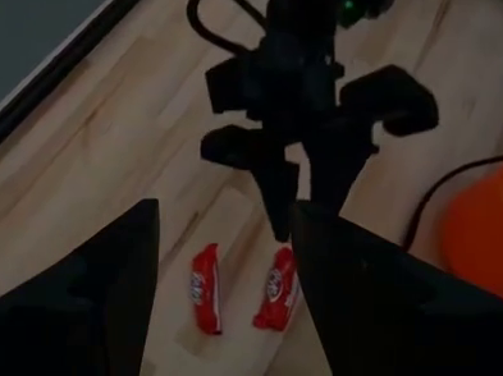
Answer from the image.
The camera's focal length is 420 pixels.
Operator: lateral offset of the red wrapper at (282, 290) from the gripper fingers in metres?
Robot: 0.086 m to the right.
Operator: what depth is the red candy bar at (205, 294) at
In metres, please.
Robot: 0.438 m.
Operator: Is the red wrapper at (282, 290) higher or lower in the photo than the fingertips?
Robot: Lower.
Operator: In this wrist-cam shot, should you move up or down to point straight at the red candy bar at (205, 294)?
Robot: Down.
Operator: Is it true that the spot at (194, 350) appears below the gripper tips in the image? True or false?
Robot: True.
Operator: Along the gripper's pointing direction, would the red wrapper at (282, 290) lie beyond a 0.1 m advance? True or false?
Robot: True.
